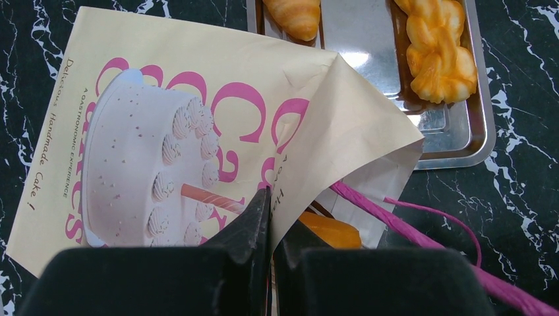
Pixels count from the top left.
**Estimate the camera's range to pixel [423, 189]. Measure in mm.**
306

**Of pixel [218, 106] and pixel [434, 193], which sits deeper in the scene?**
pixel [434, 193]

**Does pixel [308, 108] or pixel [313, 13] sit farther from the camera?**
pixel [313, 13]

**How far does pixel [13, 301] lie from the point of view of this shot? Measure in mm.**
324

